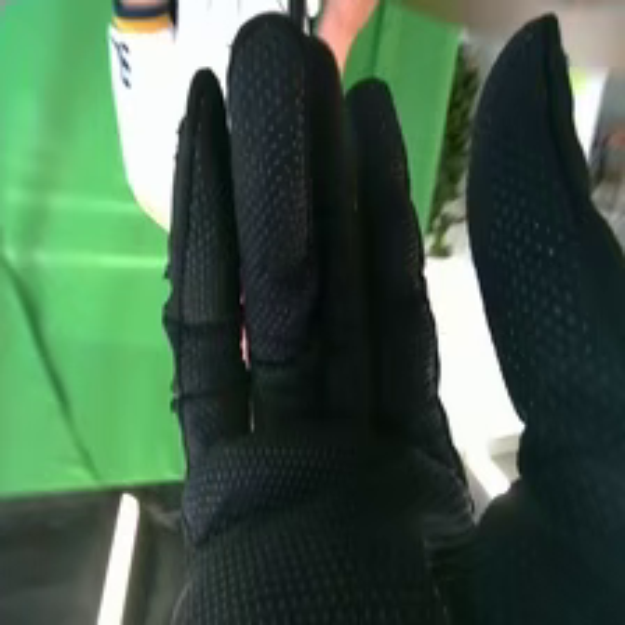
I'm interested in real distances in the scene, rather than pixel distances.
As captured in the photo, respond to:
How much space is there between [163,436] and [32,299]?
566mm

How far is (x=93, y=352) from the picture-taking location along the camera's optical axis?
1.278 meters

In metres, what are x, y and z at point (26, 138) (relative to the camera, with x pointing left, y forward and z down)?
(0.961, 1.040, -0.322)

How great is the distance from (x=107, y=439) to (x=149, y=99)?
107.1 centimetres

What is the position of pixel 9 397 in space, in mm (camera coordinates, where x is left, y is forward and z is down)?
(1168, 1195, 188)

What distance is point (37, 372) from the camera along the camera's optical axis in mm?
1215

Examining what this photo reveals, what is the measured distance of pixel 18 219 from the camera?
1099 millimetres

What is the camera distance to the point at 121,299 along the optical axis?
1280mm

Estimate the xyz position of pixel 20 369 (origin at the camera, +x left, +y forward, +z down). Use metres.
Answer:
(1.124, 1.192, 0.128)

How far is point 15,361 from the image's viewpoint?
1183mm

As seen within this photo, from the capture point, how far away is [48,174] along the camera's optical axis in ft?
3.588

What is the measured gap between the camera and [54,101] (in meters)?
1.034

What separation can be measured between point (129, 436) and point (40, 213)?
1.958 feet

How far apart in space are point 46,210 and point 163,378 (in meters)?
0.541

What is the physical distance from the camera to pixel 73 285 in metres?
1.210

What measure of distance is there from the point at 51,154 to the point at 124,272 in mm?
317

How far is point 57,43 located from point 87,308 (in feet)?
1.781

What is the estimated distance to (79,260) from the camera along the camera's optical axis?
47.22 inches
